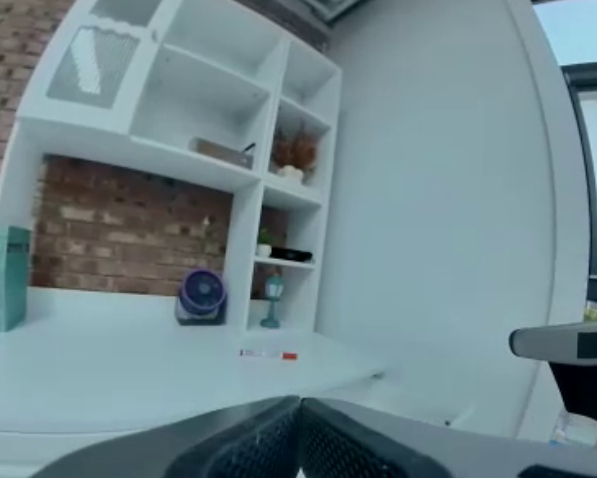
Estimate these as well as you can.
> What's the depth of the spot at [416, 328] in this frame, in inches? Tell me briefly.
In camera coordinates, the spot at [416, 328] has a depth of 29.7in.
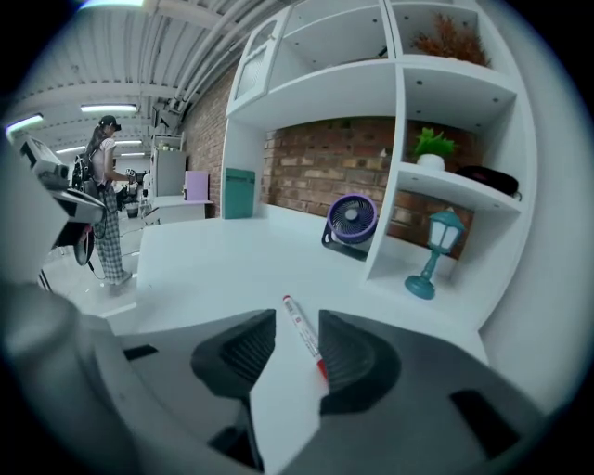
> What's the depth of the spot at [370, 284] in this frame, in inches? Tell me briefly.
In camera coordinates, the spot at [370, 284] has a depth of 11.1in.
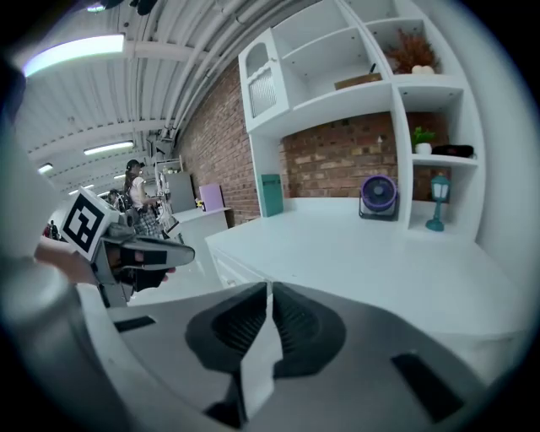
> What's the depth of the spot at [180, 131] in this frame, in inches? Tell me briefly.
In camera coordinates, the spot at [180, 131] has a depth of 91.7in.
